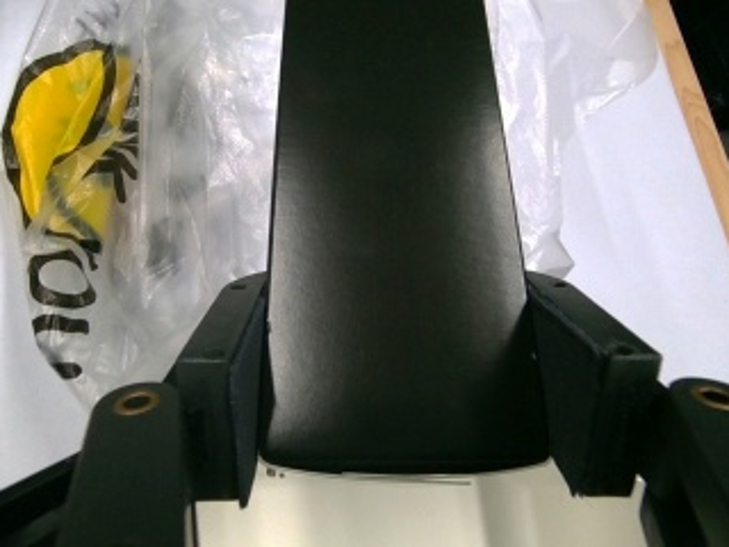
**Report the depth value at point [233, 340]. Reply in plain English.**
Along the camera's viewing axis, point [233, 340] is 2.9 inches out.

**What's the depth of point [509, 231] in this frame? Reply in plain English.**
Along the camera's viewing axis, point [509, 231] is 3.9 inches out.

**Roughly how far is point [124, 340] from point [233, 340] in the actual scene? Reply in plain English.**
The straight-line distance between point [124, 340] and point [233, 340] is 5.1 inches.

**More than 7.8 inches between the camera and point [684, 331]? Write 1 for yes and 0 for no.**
1

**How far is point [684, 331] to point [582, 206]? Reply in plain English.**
The vector from point [684, 331] to point [582, 206] has a length of 4.0 inches.

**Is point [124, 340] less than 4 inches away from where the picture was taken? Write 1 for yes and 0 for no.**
0

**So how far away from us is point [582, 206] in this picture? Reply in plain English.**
The distance from the camera to point [582, 206] comes out to 12.9 inches.

